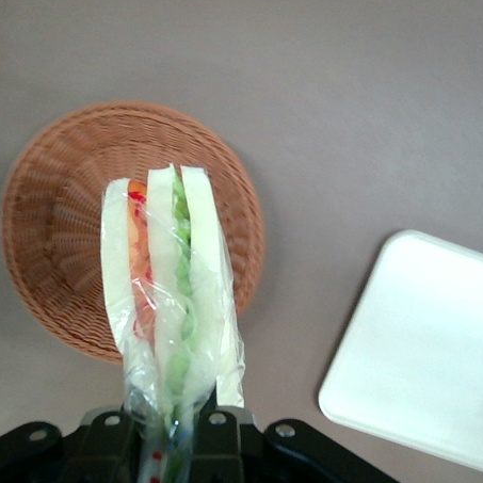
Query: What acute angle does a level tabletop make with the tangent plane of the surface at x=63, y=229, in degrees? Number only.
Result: 1
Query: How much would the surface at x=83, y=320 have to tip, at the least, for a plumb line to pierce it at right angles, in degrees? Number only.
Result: 59
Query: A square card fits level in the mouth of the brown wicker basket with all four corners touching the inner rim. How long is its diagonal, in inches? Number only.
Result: 10.5
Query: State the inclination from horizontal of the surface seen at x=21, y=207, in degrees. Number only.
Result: 61
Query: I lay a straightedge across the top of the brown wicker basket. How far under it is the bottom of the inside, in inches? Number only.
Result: 1.7
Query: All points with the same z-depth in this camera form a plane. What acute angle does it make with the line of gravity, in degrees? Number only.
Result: 79
